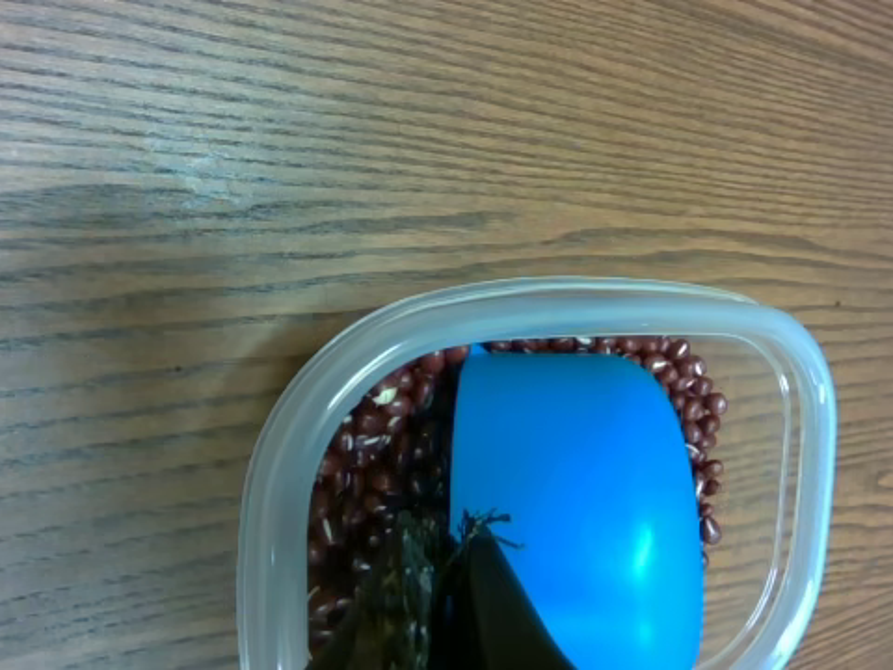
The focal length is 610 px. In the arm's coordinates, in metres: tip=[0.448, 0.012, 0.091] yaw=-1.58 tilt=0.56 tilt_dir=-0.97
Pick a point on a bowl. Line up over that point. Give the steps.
Bowl: pixel (756, 347)
Going straight down, the gripper lands at: (359, 463)
Error right in the image ≈ 0.110 m
Error up in the image ≈ 0.022 m
Image right, in the arm's axes = (cos(yaw), sin(yaw)) = (cos(-1.58), sin(-1.58)) = (-0.009, -1.000)
Image up, in the arm's axes = (-sin(yaw), cos(yaw)) = (1.000, -0.009)
Move = error right * image right + error up * image up = 0.110 * (-0.009, -1.000) + 0.022 * (1.000, -0.009) = (0.021, -0.110) m
Target = tip + move = (0.448, 0.012) + (0.021, -0.110) = (0.469, -0.098) m
Distance to move = sqrt(0.021^2 + (-0.110)^2) = 0.112 m
Lined up before moving (within 0.02 m)? 0.112 >= 0.02, so no
